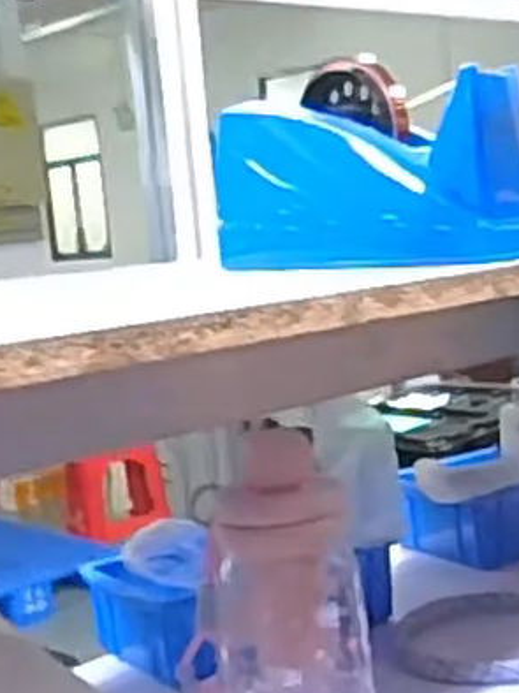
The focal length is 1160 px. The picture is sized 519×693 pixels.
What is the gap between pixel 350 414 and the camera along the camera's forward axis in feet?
2.544

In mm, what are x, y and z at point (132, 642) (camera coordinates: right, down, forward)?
(-87, 205, 804)

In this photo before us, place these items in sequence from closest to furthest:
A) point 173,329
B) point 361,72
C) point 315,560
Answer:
point 173,329 → point 315,560 → point 361,72

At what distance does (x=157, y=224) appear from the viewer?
91.6cm

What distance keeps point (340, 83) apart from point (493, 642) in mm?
447

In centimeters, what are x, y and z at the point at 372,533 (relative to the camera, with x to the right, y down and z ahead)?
(7.9, 13.2, 81.1)

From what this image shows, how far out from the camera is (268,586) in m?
0.574

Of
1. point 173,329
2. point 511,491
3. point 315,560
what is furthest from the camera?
point 511,491

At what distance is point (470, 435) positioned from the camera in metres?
1.210

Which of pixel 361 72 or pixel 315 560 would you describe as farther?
pixel 361 72

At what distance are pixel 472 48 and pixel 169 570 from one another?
1.105 meters

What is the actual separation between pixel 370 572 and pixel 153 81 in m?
0.404

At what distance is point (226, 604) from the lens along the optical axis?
58.1cm

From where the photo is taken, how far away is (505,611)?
33.36 inches

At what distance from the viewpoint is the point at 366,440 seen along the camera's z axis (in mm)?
772

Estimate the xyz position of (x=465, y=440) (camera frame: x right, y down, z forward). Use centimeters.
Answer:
(21.4, 9.8, 119.7)

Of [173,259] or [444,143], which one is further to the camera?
[173,259]

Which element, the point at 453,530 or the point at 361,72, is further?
the point at 453,530

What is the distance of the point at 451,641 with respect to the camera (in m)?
0.887

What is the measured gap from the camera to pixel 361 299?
1.629 feet

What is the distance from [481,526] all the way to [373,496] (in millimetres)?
167

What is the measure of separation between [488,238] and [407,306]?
10.7 centimetres

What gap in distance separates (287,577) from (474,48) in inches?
49.82
